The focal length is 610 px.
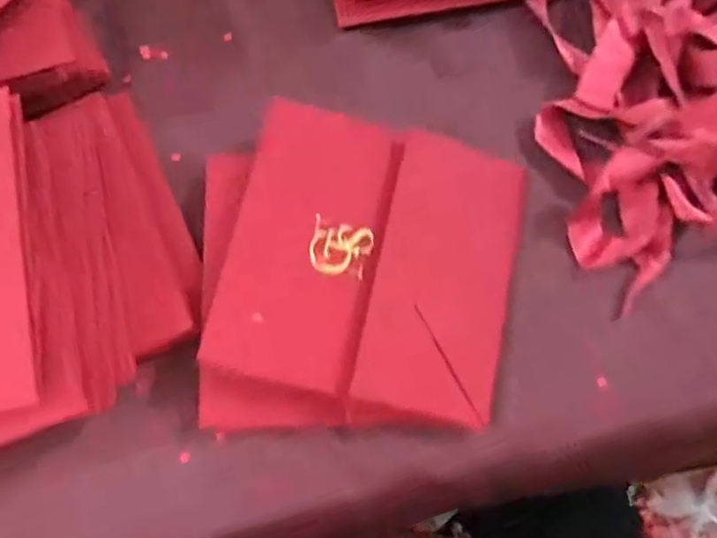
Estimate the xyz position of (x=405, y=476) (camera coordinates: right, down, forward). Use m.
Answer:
(0.023, 0.103, 0.302)

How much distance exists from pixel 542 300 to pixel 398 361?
86mm

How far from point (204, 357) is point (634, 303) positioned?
0.217 meters

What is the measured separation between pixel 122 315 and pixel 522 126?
229 millimetres

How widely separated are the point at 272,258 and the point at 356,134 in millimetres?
82

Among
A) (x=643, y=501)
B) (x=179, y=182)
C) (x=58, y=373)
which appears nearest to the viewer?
(x=58, y=373)

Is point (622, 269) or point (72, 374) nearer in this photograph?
point (72, 374)

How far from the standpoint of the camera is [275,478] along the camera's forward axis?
1.015 feet

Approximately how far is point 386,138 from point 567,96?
0.100 meters

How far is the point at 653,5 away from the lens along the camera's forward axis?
12.67 inches

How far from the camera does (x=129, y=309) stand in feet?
0.956

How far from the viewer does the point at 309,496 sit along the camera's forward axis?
308 millimetres

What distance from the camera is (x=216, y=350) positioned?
11.20 inches

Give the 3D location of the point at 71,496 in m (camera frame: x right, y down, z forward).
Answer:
(-0.142, 0.112, 0.303)

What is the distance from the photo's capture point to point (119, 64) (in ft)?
1.136

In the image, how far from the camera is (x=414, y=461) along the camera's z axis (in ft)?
0.987

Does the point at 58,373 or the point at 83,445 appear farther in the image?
the point at 83,445

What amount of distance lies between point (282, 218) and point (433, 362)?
10.1 cm

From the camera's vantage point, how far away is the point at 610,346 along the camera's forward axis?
30.8cm

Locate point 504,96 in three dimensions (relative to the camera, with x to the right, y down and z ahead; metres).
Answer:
(0.081, -0.095, 0.335)

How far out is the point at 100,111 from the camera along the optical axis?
319mm

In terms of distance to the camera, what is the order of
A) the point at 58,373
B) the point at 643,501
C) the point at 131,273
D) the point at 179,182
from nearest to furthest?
the point at 58,373 < the point at 131,273 < the point at 179,182 < the point at 643,501

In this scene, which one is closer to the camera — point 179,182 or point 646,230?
point 646,230
